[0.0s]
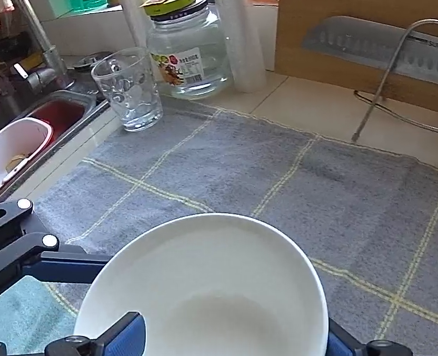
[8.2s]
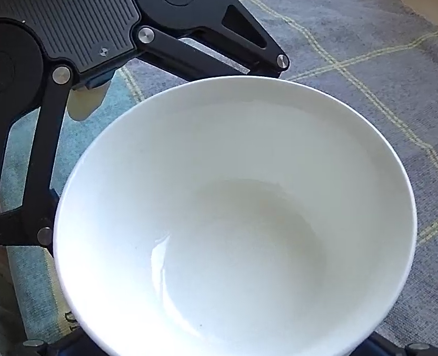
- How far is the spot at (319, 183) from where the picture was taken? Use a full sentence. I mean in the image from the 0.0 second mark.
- The spot at (319, 183) sits 38.9 centimeters from the camera.
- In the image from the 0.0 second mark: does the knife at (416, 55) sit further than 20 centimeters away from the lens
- yes
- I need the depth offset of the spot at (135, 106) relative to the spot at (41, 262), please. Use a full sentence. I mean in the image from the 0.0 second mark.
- Along the viewing axis, the spot at (135, 106) lies beyond the spot at (41, 262) by 34.6 centimeters.
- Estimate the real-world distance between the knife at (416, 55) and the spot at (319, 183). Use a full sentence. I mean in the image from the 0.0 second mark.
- Measured in 3D, the distance from the knife at (416, 55) to the spot at (319, 183) is 16.7 centimeters.
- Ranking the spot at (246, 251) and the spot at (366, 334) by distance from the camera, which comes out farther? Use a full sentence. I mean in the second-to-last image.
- As for the spot at (246, 251) and the spot at (366, 334), the farther away is the spot at (366, 334).
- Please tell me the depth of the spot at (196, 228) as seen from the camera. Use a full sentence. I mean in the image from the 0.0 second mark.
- The spot at (196, 228) has a depth from the camera of 16.2 centimeters.
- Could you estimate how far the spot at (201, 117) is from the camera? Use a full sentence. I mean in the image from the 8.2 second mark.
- The spot at (201, 117) appears at a camera distance of 14.8 centimeters.
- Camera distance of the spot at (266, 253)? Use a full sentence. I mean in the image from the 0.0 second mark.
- The spot at (266, 253) lies at roughly 15.2 centimeters from the camera.
